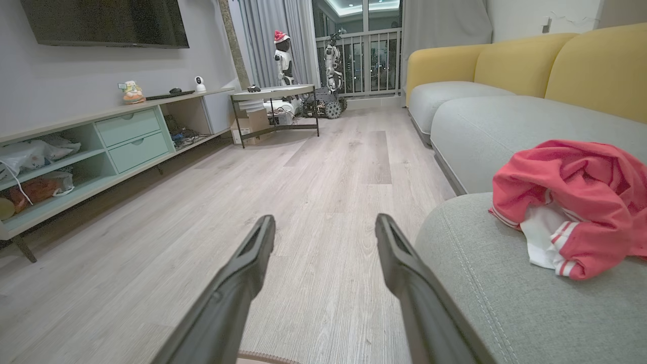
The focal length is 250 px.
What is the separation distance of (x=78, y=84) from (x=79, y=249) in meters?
1.076

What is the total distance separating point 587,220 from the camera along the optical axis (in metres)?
0.273

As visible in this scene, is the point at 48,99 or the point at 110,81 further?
the point at 110,81

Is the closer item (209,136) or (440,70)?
(209,136)

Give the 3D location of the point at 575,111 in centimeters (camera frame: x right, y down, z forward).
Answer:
(95.7, -26.8, 92.4)

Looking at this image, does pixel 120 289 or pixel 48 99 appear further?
pixel 48 99

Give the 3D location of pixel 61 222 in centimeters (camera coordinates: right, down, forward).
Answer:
(-148.0, 22.7, 137.7)

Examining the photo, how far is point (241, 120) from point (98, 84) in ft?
3.321

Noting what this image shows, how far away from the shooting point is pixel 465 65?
2481mm

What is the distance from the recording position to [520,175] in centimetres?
32.3

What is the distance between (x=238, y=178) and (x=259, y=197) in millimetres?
383

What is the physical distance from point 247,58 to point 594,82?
138.62 inches

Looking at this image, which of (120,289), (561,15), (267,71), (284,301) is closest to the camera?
(284,301)

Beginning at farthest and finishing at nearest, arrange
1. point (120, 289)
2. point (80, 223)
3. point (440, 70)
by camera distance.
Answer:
point (440, 70), point (80, 223), point (120, 289)

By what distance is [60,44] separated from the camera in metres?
1.408

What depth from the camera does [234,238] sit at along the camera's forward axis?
1.048 metres

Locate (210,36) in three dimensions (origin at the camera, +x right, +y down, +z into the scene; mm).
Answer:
(-1249, -1615, 2770)

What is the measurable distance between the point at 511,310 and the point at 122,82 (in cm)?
239.6

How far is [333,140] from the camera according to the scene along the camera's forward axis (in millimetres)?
2277

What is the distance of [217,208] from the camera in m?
1.315

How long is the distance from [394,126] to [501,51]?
1010 mm

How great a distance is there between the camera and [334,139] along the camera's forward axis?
7.566ft

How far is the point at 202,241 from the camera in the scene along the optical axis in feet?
3.430
